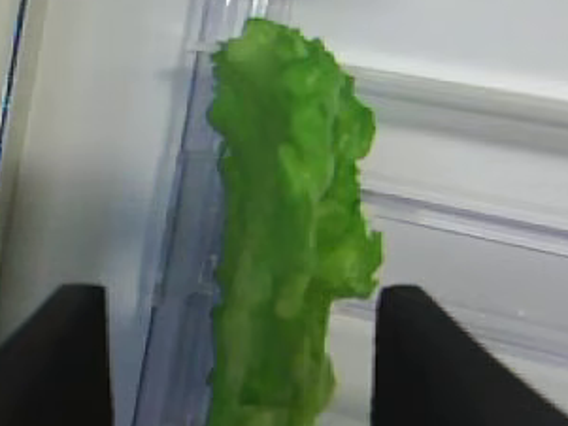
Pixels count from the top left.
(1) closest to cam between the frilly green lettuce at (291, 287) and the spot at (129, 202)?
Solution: the frilly green lettuce at (291, 287)
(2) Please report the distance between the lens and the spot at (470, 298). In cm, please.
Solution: 24.1 cm
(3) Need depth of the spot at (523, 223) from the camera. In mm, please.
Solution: 236 mm
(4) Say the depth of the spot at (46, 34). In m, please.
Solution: 0.262 m
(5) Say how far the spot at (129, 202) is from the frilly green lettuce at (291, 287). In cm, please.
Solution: 12.2 cm
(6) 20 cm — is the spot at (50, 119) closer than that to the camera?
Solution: no
